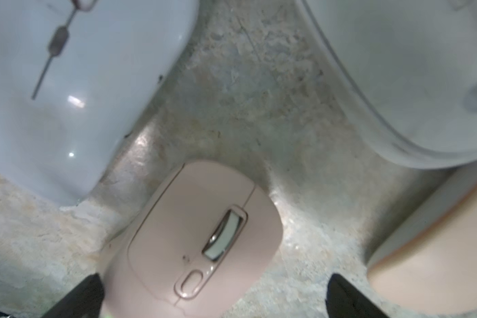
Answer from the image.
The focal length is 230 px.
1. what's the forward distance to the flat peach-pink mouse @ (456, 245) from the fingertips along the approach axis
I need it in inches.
0.2 in
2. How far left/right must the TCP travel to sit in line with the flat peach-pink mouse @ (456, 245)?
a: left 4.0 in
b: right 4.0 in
b
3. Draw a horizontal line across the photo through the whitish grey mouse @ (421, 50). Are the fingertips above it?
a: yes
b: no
b
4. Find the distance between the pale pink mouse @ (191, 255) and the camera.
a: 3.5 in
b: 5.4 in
a
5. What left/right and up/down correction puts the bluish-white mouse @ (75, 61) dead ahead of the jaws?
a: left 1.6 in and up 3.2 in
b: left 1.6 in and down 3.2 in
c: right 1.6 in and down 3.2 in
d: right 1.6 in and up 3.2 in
a
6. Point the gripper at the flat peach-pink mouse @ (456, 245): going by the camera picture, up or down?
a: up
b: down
a
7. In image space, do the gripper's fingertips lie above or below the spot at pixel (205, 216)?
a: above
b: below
b
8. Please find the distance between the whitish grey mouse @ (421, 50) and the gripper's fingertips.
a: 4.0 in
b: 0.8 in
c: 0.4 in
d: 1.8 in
a
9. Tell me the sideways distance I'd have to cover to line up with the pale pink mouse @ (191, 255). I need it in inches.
left 0.3 in
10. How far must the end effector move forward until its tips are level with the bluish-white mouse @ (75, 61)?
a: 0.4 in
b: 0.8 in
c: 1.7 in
a
